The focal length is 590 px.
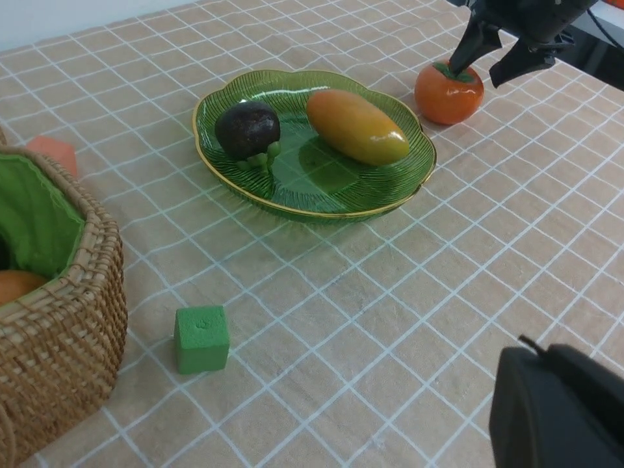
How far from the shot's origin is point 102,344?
14.25 inches

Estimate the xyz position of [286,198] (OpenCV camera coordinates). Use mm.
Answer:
(-25, -35, 582)

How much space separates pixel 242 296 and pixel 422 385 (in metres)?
0.162

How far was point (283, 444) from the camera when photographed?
0.404 m

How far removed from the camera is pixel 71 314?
0.322 meters

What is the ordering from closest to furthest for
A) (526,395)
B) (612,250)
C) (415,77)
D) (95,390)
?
(526,395)
(95,390)
(612,250)
(415,77)

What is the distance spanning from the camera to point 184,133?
0.632 meters

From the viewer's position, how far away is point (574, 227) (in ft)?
2.031

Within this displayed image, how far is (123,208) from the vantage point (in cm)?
53.7

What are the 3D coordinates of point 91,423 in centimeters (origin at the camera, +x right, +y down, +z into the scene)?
(-14.9, 12.8, 39.4)

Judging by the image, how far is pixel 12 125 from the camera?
0.598m

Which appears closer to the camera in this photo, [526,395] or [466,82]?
[526,395]

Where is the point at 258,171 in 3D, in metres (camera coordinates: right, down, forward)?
(-0.055, -0.064, 0.599)

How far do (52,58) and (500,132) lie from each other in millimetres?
544

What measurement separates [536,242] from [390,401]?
0.838 feet

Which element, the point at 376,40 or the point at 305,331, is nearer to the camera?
the point at 305,331

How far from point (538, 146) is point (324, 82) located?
0.272m

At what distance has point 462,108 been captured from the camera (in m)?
0.694

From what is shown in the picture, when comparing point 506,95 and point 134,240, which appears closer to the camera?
point 134,240

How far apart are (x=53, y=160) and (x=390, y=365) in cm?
28.9

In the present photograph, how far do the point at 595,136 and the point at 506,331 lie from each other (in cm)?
38.0

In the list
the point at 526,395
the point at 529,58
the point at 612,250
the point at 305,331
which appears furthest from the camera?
the point at 529,58

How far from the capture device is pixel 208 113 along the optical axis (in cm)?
60.2
